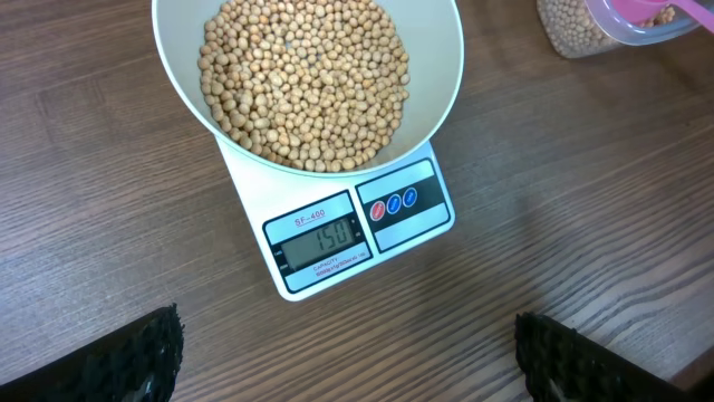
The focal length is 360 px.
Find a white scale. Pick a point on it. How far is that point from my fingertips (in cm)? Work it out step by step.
Where the fingertips would meet: at (355, 330), depth ≈ 9.5 cm
White scale: at (333, 225), depth ≈ 26.7 cm
Forward = object depth − fingertip depth = 26.7 − 9.5 = 17.2 cm
Right of the fingertips ≈ -1.8 cm
Down from the fingertips ≈ -1.7 cm
Distance = √(forward² + right² + down²) = √(17.2² + (-1.8)² + (-1.7)²) = 17.4 cm
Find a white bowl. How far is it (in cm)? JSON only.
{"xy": [427, 21], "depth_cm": 23.7}
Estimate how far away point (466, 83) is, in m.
0.33
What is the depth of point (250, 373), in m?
0.26
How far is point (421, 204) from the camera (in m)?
0.29
